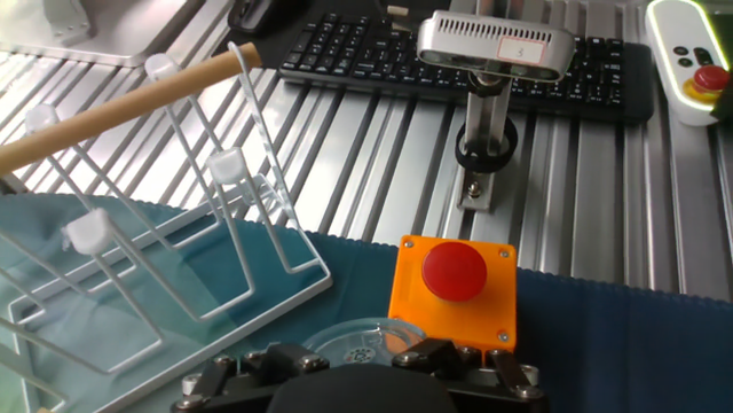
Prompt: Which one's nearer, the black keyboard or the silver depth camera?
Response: silver depth camera

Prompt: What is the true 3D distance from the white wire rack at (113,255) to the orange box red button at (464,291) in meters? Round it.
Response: 0.31

